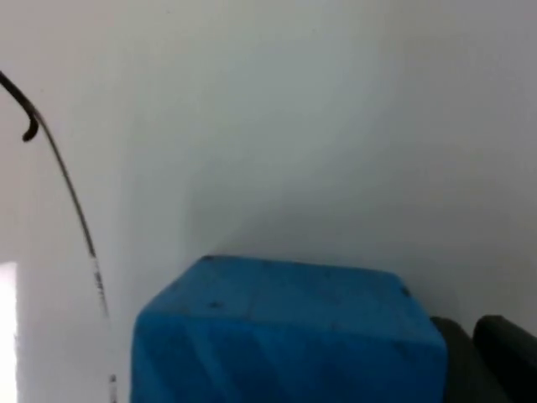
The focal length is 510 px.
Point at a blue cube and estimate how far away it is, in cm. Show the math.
Pixel: (247, 331)
Endpoints: (135, 329), (435, 329)
Size in the image = 435 - 135 = 300 px
Actual size ≈ 5.6 cm
Depth = focal length · actual size / size in the image = 510 · 5.6 / 300 = 9.5 cm
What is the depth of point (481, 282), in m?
0.13
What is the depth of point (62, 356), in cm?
14.8
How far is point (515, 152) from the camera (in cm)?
12.7
